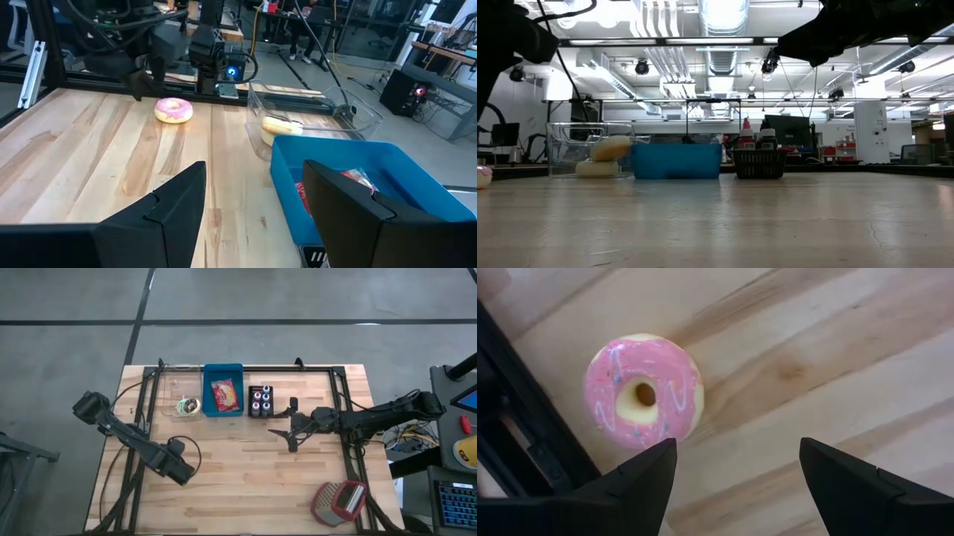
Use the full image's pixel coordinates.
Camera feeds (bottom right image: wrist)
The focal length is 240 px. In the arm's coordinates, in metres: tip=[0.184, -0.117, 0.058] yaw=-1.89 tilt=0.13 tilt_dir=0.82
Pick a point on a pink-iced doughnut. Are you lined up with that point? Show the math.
Pink-iced doughnut: at (642, 391)
Spot straight below the gripper: (743, 401)
Gap right in the image ≈ -0.068 m
Gap up in the image ≈ 0.011 m
Image right, in the arm's axes = (cos(yaw), sin(yaw)) = (cos(-1.89), sin(-1.89)) = (-0.314, -0.949)
Image up, in the arm's axes = (-sin(yaw), cos(yaw)) = (0.949, -0.314)
Move = gap right · image right + gap up · image up = -0.068 · (-0.314, -0.949) + 0.011 · (0.949, -0.314) = (0.032, 0.061) m
New position = tip + move = (0.184, -0.117) + (0.032, 0.061) = (0.216, -0.056) m
Distance to move = √(0.032² + 0.061²) = 0.069 m
Lined up (within 0.02 m)? 0.069 ≥ 0.02, so no
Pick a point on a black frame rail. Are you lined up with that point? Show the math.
Black frame rail: at (521, 418)
Spot straight below the gripper: (743, 401)
Gap right in the image ≈ -0.166 m
Gap up in the image ≈ -0.012 m
Image right, in the arm's axes = (cos(yaw), sin(yaw)) = (cos(-1.89), sin(-1.89)) = (-0.314, -0.949)
Image up, in the arm's axes = (-sin(yaw), cos(yaw)) = (0.949, -0.314)
Move = gap right · image right + gap up · image up = -0.166 · (-0.314, -0.949) + (-0.012) · (0.949, -0.314) = (0.041, 0.161) m
New position = tip + move = (0.184, -0.117) + (0.041, 0.161) = (0.225, 0.044) m
Distance to move = √(0.041² + 0.161²) = 0.166 m
Lined up (within 0.02 m)? 0.166 ≥ 0.02, so no
